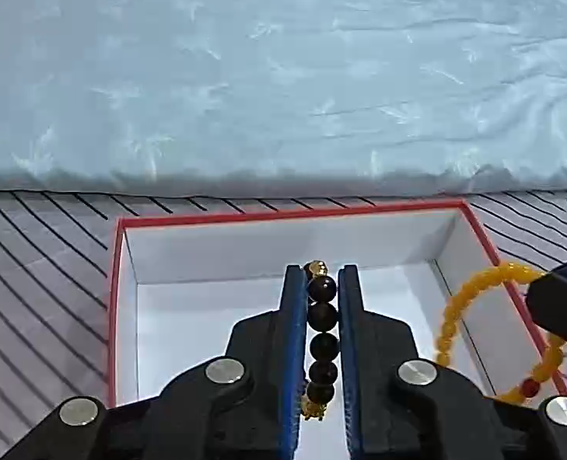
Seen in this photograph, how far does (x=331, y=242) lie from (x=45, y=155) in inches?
8.78

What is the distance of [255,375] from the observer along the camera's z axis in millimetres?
88

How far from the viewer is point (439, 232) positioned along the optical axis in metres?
0.33

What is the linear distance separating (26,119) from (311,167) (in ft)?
0.79

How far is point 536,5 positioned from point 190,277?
0.84 metres

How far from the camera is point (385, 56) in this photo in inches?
19.58

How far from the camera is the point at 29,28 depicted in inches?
17.41

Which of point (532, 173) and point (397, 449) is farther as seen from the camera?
point (532, 173)

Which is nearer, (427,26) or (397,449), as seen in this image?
(397,449)

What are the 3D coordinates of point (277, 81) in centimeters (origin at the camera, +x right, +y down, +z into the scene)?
(-0.7, -13.9, 43.5)

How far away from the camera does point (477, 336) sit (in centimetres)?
30.5

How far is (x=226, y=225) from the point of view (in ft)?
0.95

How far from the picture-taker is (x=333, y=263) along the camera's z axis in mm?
336

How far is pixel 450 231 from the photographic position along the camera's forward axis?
0.33 m

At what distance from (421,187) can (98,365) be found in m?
0.28

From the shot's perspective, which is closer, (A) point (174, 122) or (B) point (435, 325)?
(B) point (435, 325)

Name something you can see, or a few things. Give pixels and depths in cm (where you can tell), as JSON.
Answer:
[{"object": "folded light-blue quilt", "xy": [306, 62], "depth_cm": 46.3}, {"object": "yellow bracelet", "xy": [453, 316]}, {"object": "dark-beaded bracelet", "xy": [323, 342]}, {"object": "open box", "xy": [158, 264], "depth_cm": 30.5}]

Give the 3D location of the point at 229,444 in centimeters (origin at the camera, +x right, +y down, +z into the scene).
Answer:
(-1.0, 3.7, 7.5)
